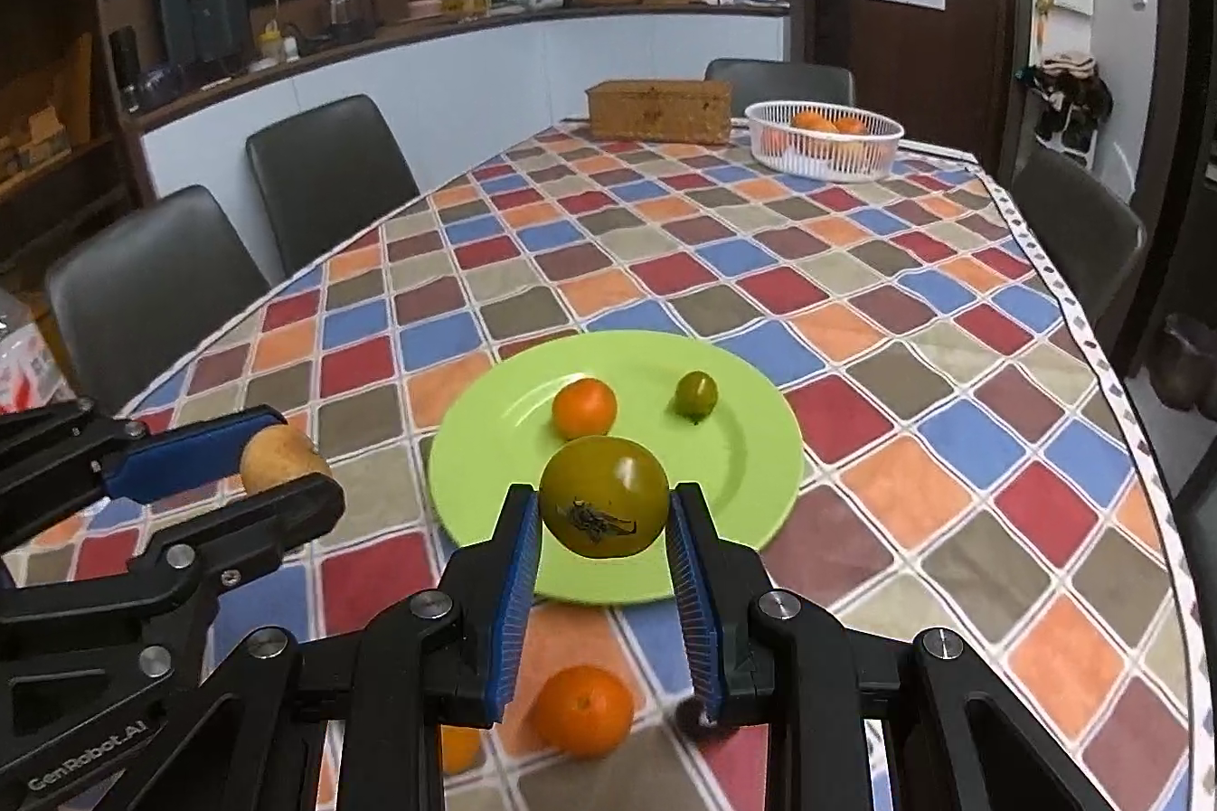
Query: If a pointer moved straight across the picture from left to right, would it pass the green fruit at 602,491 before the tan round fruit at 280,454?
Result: No.
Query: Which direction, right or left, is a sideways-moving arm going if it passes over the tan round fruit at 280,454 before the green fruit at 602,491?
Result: Right.
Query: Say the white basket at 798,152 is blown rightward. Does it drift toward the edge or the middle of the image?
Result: The edge.
